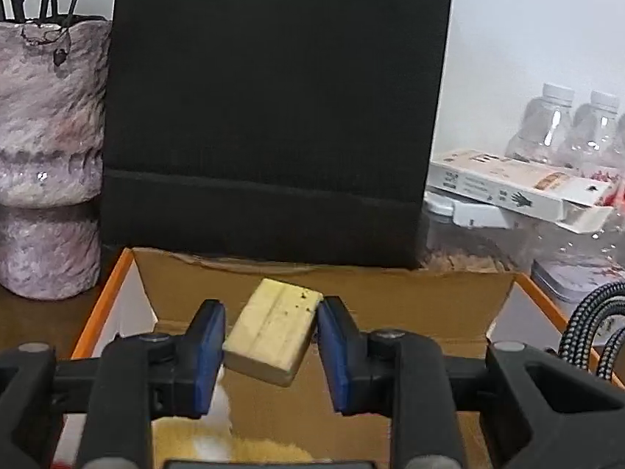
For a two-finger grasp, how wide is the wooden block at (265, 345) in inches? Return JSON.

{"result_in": 0.8}

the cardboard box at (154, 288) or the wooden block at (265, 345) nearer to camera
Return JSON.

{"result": "wooden block"}

